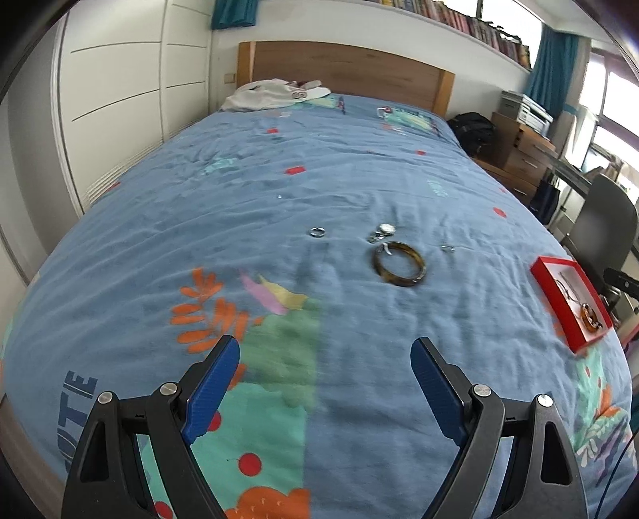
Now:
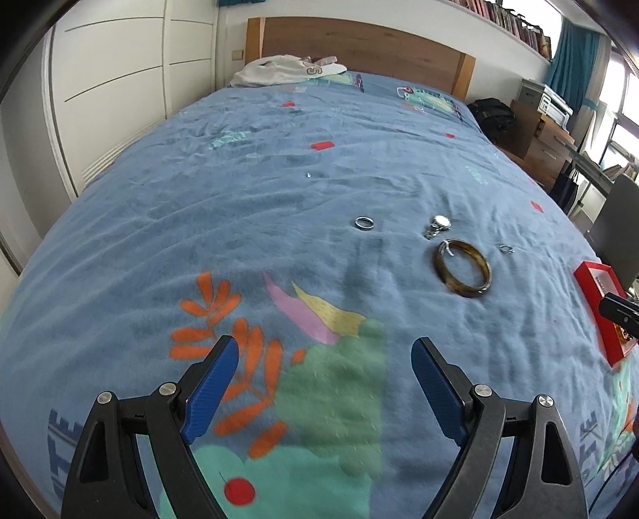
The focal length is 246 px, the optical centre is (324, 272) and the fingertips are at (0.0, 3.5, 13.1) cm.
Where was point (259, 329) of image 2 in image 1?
[233, 304]
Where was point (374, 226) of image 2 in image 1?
[325, 233]
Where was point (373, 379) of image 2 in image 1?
[310, 338]
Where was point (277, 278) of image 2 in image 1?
[248, 271]
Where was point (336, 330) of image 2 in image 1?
[286, 305]
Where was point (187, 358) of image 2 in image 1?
[182, 323]
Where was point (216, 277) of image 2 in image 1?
[205, 271]
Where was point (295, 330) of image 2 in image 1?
[258, 305]
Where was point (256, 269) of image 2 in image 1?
[234, 265]
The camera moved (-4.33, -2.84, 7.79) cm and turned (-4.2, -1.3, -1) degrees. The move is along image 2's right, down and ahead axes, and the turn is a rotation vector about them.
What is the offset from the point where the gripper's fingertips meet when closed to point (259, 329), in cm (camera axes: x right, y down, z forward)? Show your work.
Match in image 1: (233, 304)
Lens distortion: small
With the camera's turn undone = (233, 304) rotated by (4.2, 1.3, 1) degrees = (239, 284)
Shift in y = 284 - 329 = -45 px
Pixels from centre = 284 - 272 = 12 px
Depth = (focal length * move down - pixels from centre * move ahead) / shift = (246 * (-2.84) - 12 * 7.79) / (-45) = (-698.64 - 93.48) / (-45) = -792.12 / (-45) = 17.6 cm
Right of the camera ≈ -4.8 cm
Down from the camera ≈ 4.3 cm
Offset = (right, down, depth) - fingertips = (-4.8, 4.3, 17.6) - (0.0, 3.5, 13.1) = (-4.8, 0.8, 4.5) cm
Would closing now pinch that exact spot? no
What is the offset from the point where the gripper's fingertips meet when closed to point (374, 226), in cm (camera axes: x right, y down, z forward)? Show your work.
Match in image 1: (325, 233)
Lens distortion: small
With the camera's turn undone = (325, 233) rotated by (4.2, 1.3, 1) degrees = (331, 214)
Shift in x = 331 - 374 = -43 px
Pixels from centre = 331 - 324 = 7 px
Depth = (focal length * move right - pixels from centre * move ahead) / shift = (246 * (-4.33) - 7 * 7.79) / (-43) = (-1065.18 - 54.53) / (-43) = -1119.71 / (-43) = 26.0 cm
Right of the camera ≈ 5.5 cm
Down from the camera ≈ -5.0 cm
Offset = (right, down, depth) - fingertips = (5.5, -5.0, 26.0) - (0.0, 3.5, 13.1) = (5.5, -8.5, 12.9) cm
Would closing now pinch that exact spot? no
